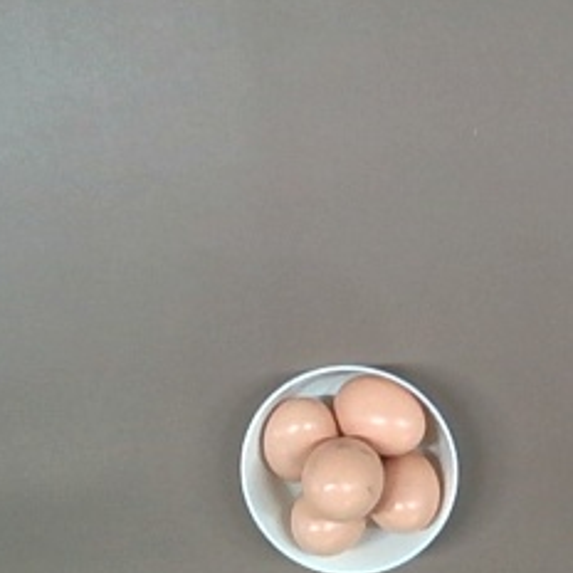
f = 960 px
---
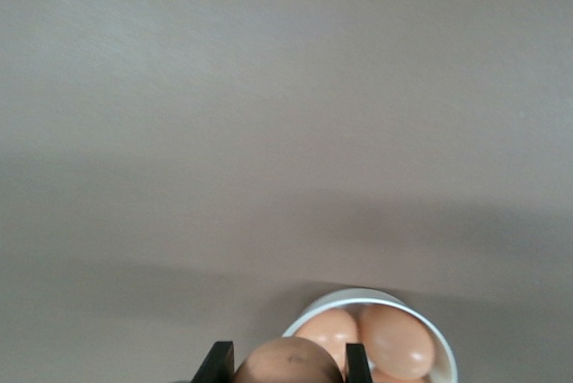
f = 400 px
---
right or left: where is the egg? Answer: Right.
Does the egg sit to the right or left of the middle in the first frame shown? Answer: Right.
